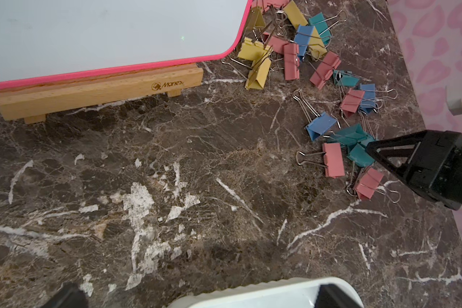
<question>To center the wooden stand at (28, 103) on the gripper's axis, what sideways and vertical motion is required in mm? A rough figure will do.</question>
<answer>left: 143 millimeters / up: 34 millimeters</answer>
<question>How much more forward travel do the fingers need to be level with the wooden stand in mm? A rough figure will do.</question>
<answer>137 millimeters</answer>
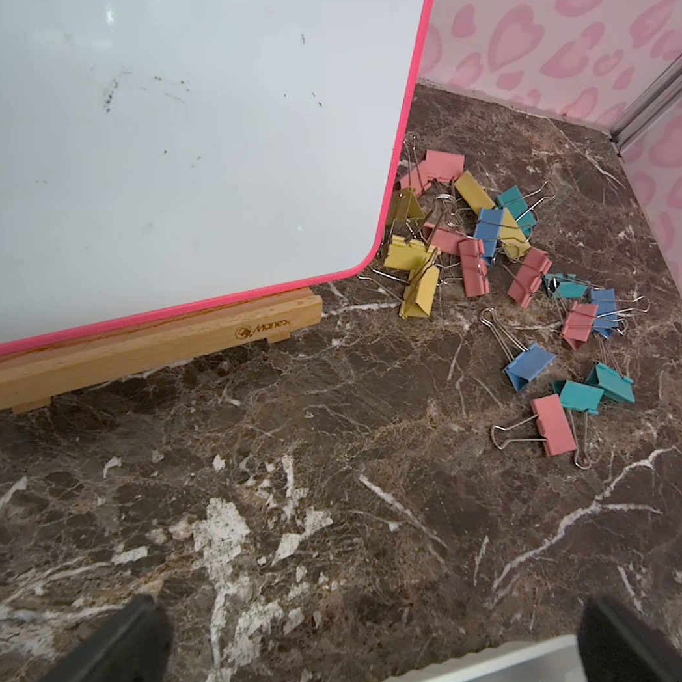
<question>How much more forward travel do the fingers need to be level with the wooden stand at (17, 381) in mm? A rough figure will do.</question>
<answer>124 millimeters</answer>
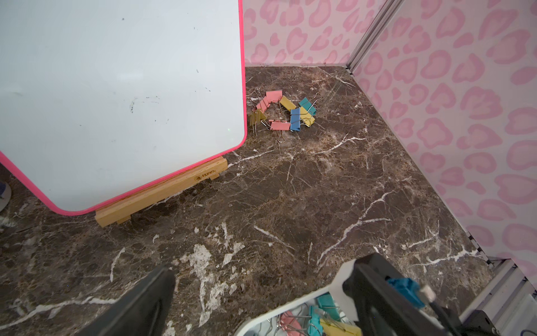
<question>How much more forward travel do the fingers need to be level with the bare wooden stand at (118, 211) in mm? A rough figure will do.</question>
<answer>136 millimeters</answer>
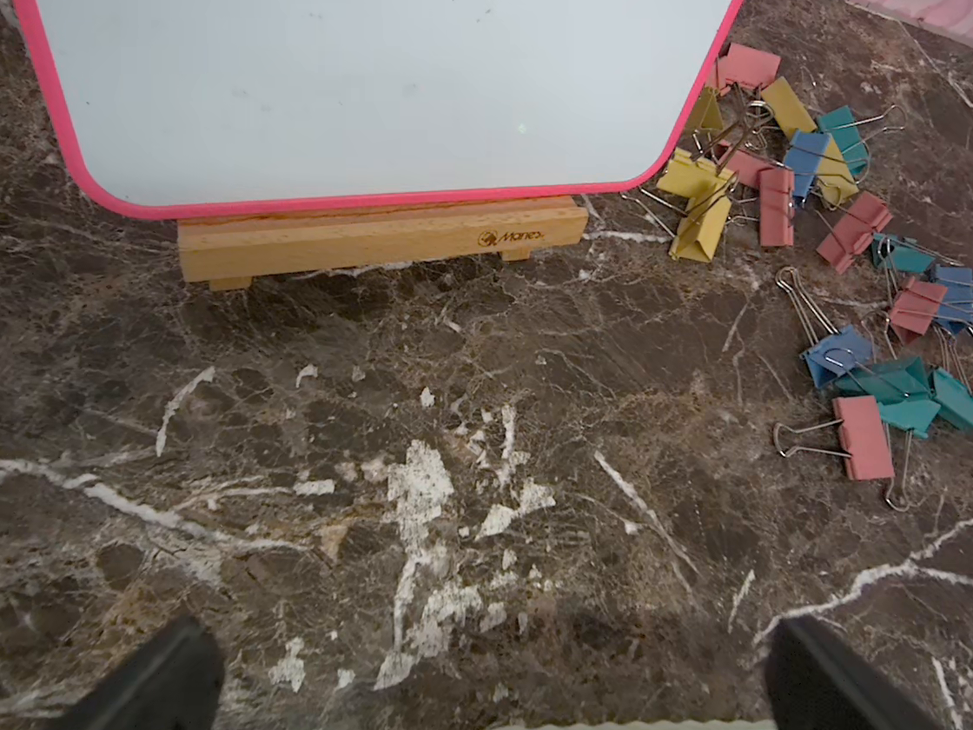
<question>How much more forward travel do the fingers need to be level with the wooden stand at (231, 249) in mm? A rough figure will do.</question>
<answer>158 millimeters</answer>
